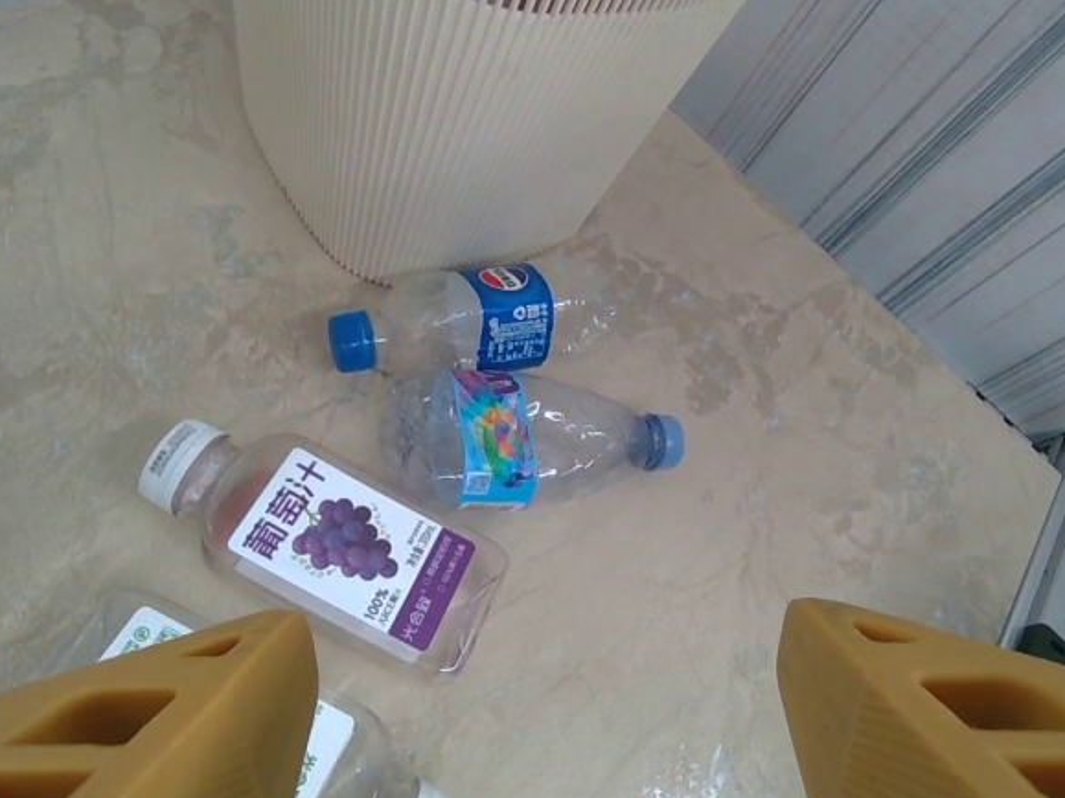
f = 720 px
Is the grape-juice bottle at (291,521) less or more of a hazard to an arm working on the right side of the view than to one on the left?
less
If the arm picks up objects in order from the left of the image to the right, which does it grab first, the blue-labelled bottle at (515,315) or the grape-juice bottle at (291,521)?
the grape-juice bottle
